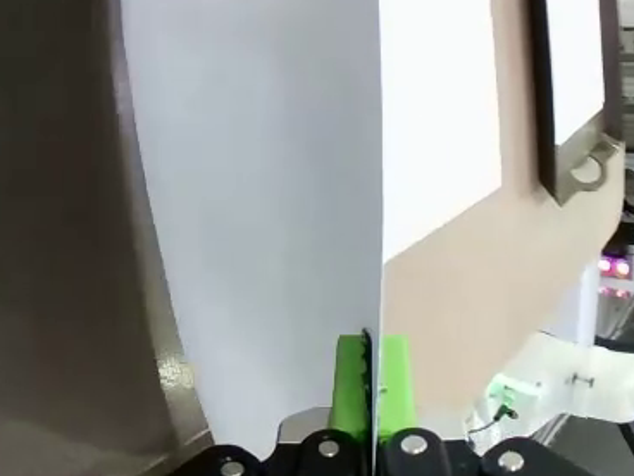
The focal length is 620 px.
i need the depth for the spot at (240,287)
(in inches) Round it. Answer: 8 in
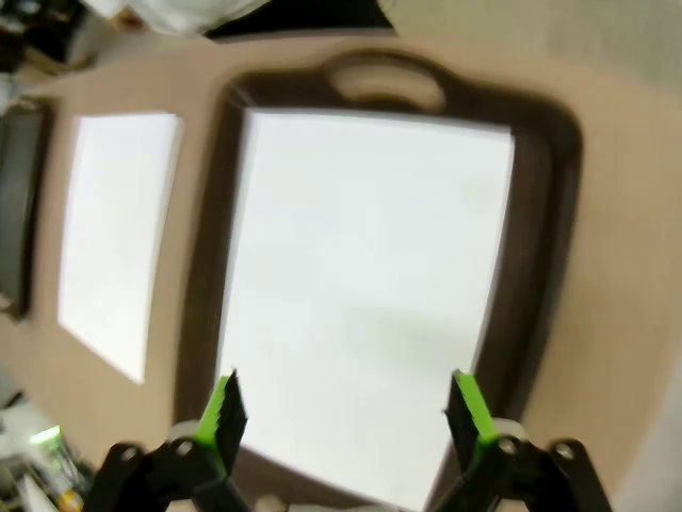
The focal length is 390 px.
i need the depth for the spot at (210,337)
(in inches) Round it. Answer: 13 in
